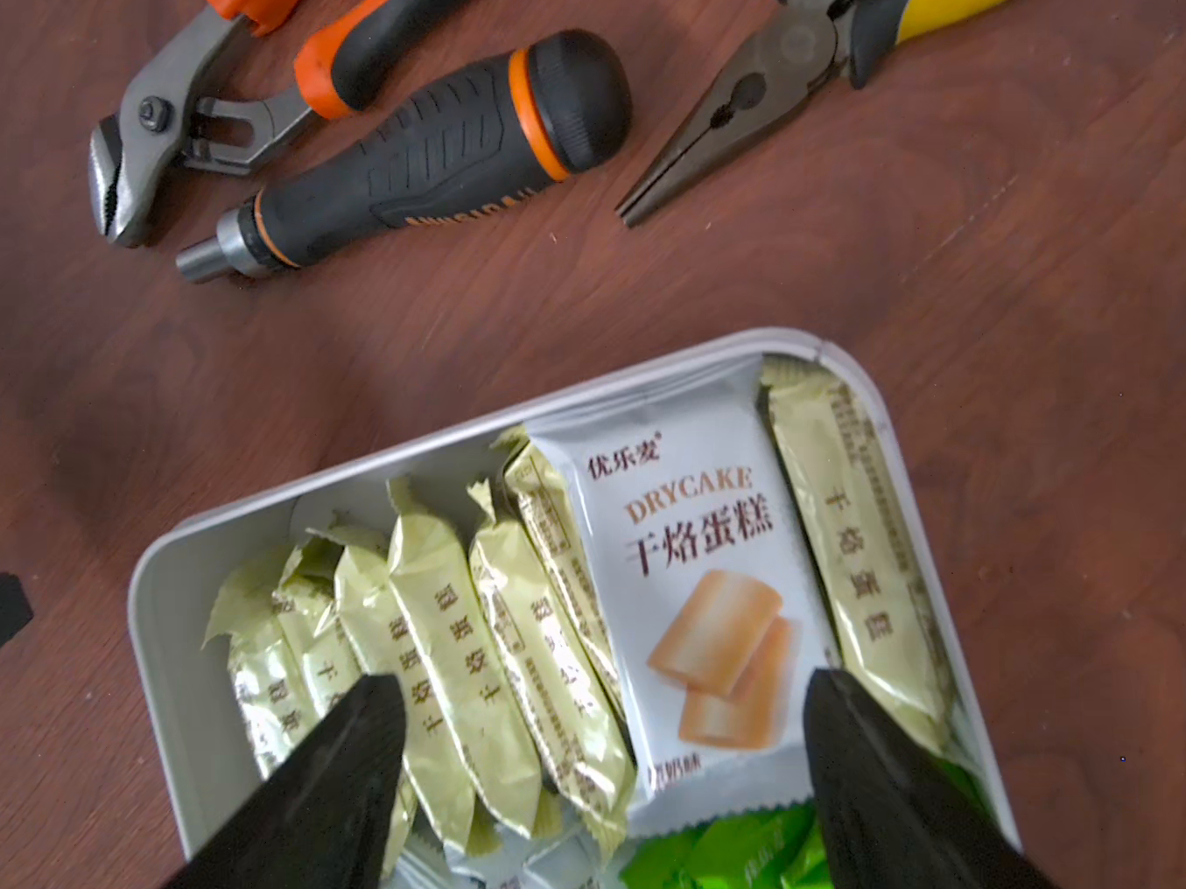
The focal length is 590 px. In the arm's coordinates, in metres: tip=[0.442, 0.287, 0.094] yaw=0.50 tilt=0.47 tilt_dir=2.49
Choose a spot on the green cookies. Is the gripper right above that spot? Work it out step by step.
Green cookies: at (723, 858)
Where the gripper would land: (644, 638)
Gap right in the image ≈ 0.016 m
Gap up in the image ≈ -0.050 m
Image right, in the arm's axes = (cos(yaw), sin(yaw)) = (cos(0.50), sin(0.50)) = (0.878, 0.479)
Image up, in the arm's axes = (-sin(yaw), cos(yaw)) = (-0.479, 0.878)
Move = gap right × image right + gap up × image up = 0.016 × (0.878, 0.479) + (-0.050) × (-0.479, 0.878) = (0.038, -0.036) m
New position = tip + move = (0.442, 0.287) + (0.038, -0.036) = (0.480, 0.251) m
Distance to move = √(0.038² + (-0.036)²) = 0.052 m
Lined up (within 0.02 m)? 0.052 ≥ 0.02, so no
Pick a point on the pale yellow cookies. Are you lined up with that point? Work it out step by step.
Pale yellow cookies: at (459, 633)
Where the gripper would land: (644, 638)
Gap right in the image ≈ -0.049 m
Gap up in the image ≈ -0.010 m
Image right, in the arm's axes = (cos(yaw), sin(yaw)) = (cos(0.50), sin(0.50)) = (0.878, 0.479)
Image up, in the arm's axes = (-sin(yaw), cos(yaw)) = (-0.479, 0.878)
Move = gap right × image right + gap up × image up = -0.049 × (0.878, 0.479) + (-0.010) × (-0.479, 0.878) = (-0.038, -0.032) m
New position = tip + move = (0.442, 0.287) + (-0.038, -0.032) = (0.404, 0.255) m
Distance to move = √((-0.038)² + (-0.032)²) = 0.050 m
Lined up (within 0.02 m)? 0.050 ≥ 0.02, so no
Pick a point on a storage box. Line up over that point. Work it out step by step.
Storage box: at (171, 679)
Where the gripper would land: (644, 638)
Gap right in the image ≈ -0.135 m
Gap up in the image ≈ -0.030 m
Image right, in the arm's axes = (cos(yaw), sin(yaw)) = (cos(0.50), sin(0.50)) = (0.878, 0.479)
Image up, in the arm's axes = (-sin(yaw), cos(yaw)) = (-0.479, 0.878)
Move = gap right × image right + gap up × image up = -0.135 × (0.878, 0.479) + (-0.030) × (-0.479, 0.878) = (-0.104, -0.091) m
New position = tip + move = (0.442, 0.287) + (-0.104, -0.091) = (0.338, 0.196) m
Distance to move = √((-0.104)² + (-0.091)²) = 0.138 m
Lined up before moving (within 0.02 m)? 0.138 ≥ 0.02, so no
